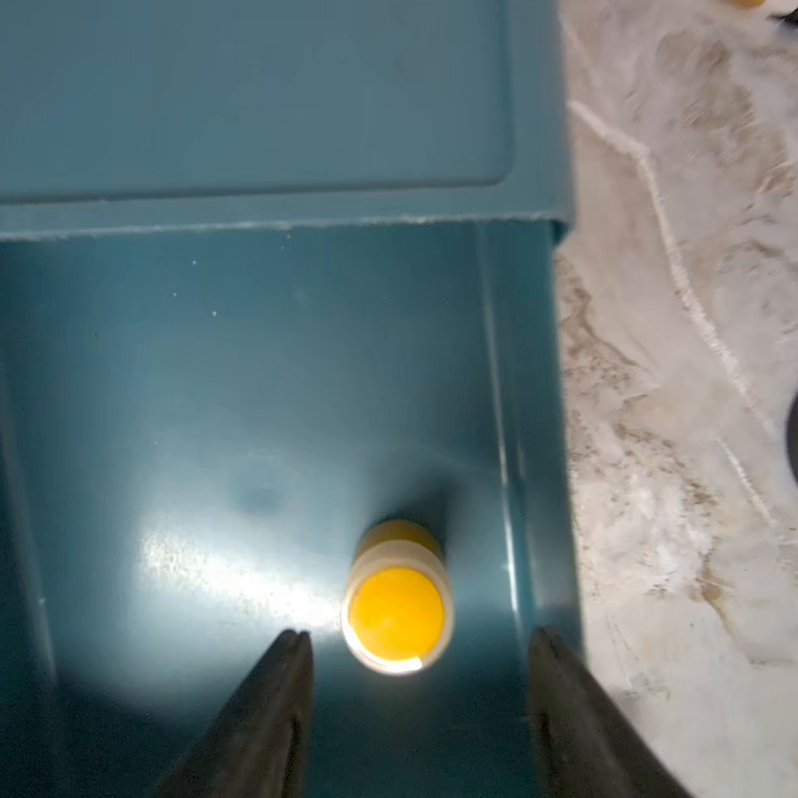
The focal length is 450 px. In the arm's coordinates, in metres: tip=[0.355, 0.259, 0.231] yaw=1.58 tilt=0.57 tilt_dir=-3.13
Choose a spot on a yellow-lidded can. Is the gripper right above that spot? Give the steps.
Yellow-lidded can: pixel (397, 605)
Going straight down, the gripper lands at: (423, 597)
Error right in the picture ~ -0.008 m
Error up in the picture ~ -0.002 m
Picture right, in the arm's axes = (cos(yaw), sin(yaw)) = (cos(1.58), sin(1.58)) = (-0.009, 1.000)
Picture up, in the arm's axes = (-sin(yaw), cos(yaw)) = (-1.000, -0.009)
Move = error right * picture right + error up * picture up = -0.008 * (-0.009, 1.000) + (-0.002) * (-1.000, -0.009) = (0.002, -0.008) m
Target = tip + move = (0.355, 0.259) + (0.002, -0.008) = (0.357, 0.251) m
Distance to move = sqrt(0.002**2 + (-0.008)**2) = 0.008 m
Lined up (within 0.02 m)? 0.008 < 0.02, so yes
